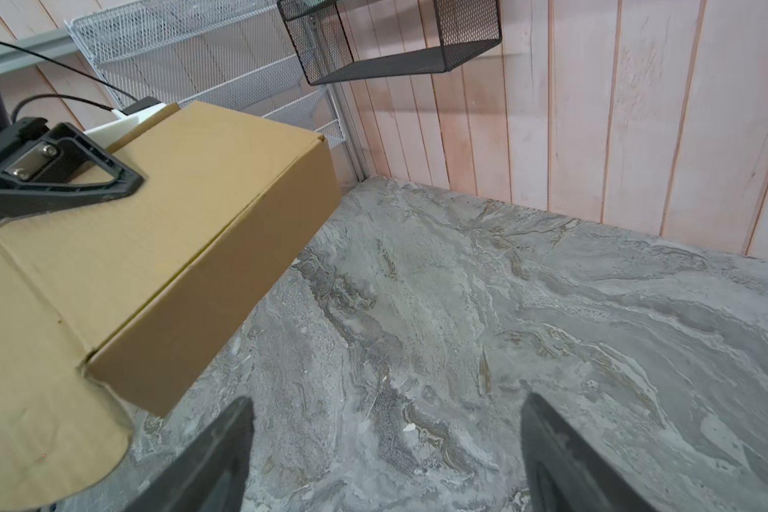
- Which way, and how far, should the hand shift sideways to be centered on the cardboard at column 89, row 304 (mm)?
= 132 left
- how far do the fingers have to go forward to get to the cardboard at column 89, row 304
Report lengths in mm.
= 59
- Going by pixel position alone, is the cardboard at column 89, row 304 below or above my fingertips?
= above
